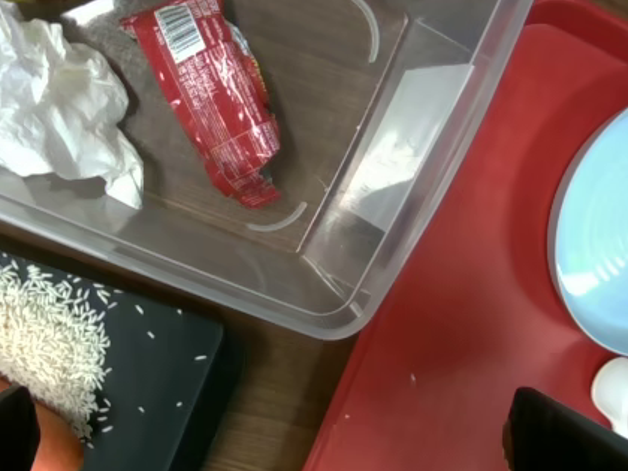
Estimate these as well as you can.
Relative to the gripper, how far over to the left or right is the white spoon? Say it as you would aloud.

Right by twenty-five centimetres

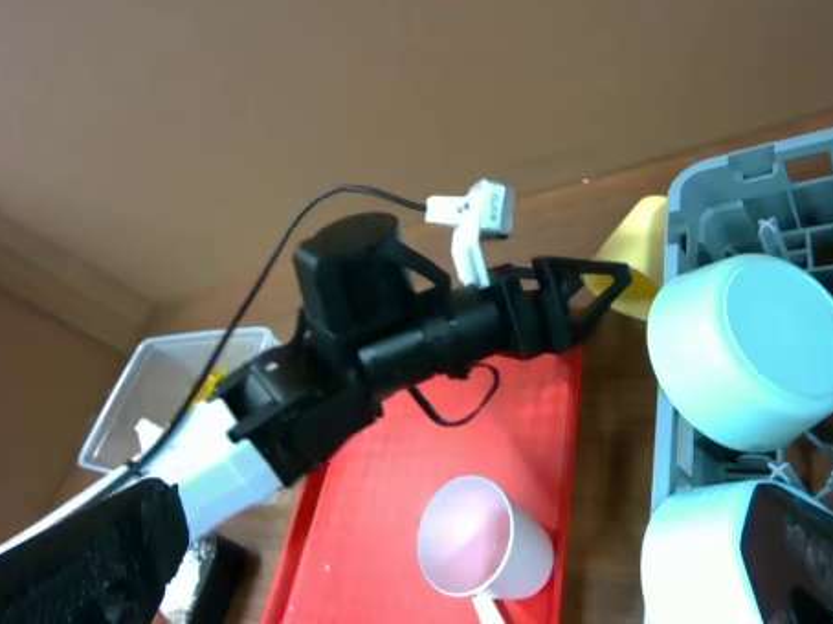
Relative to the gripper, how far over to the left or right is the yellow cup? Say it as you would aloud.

Right by fourteen centimetres

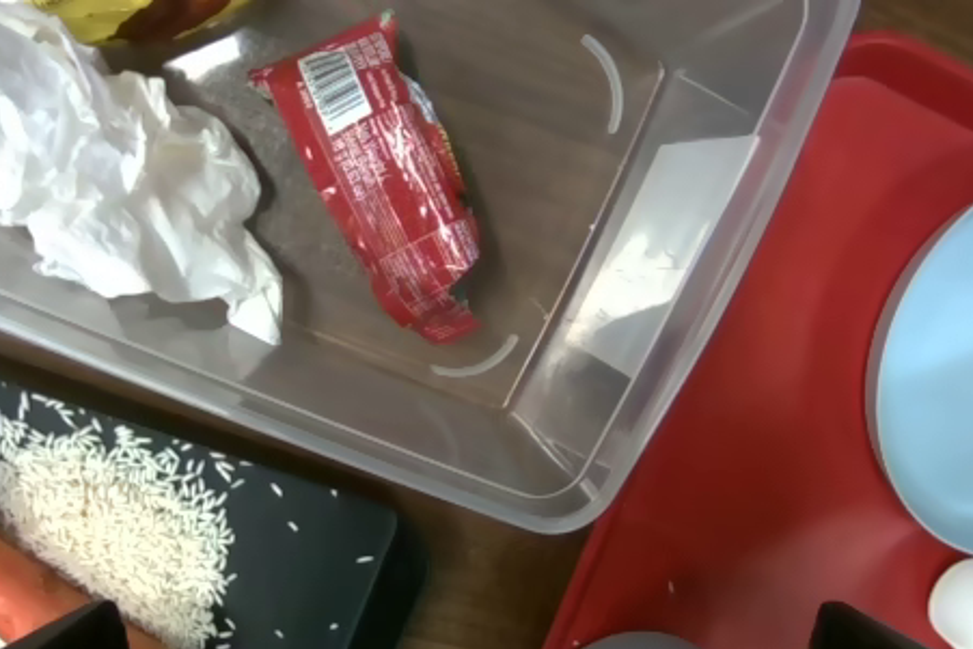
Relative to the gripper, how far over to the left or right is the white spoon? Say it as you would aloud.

Right by twenty-five centimetres

